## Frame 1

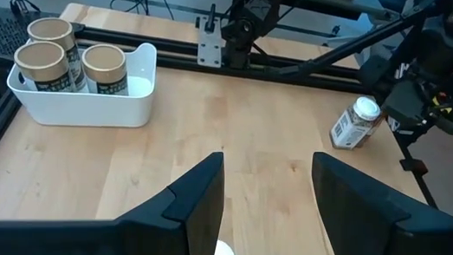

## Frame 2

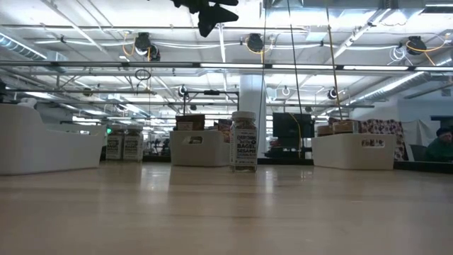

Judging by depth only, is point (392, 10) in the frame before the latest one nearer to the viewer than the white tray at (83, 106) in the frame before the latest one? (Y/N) N.
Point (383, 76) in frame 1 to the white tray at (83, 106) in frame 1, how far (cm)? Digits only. 49.9
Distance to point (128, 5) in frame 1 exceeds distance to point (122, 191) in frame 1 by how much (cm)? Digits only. 172.0
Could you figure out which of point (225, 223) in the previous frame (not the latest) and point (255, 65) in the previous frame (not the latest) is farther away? point (255, 65) in the previous frame (not the latest)
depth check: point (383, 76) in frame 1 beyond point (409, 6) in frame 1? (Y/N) N.
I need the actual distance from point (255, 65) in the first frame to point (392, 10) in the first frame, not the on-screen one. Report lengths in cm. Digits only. 173.3
